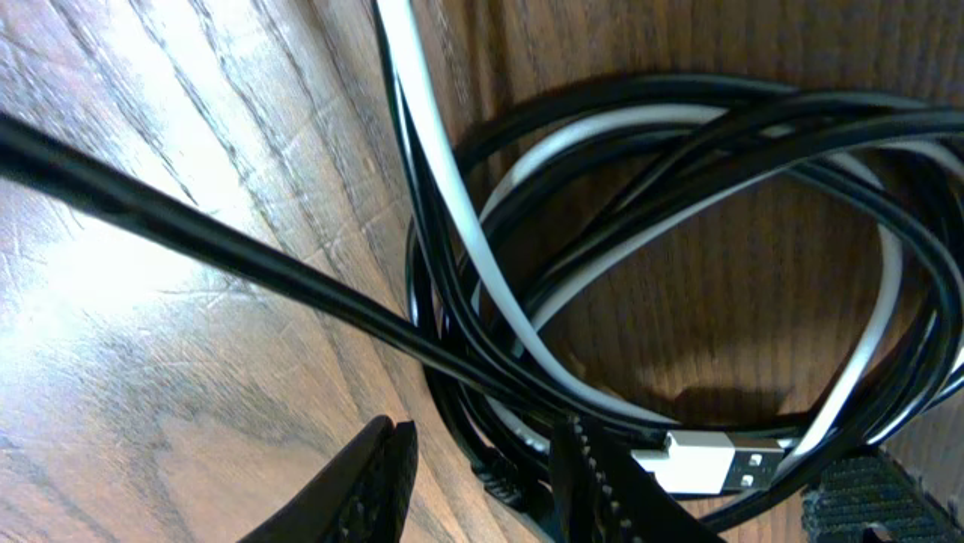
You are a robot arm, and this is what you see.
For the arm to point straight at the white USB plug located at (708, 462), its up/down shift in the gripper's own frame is 14 mm down.
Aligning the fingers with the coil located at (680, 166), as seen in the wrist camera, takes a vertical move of 53 mm up.
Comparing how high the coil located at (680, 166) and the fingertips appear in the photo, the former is higher.
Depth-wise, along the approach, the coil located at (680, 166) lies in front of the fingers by 7 mm.
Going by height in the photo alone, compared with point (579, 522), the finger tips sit higher.
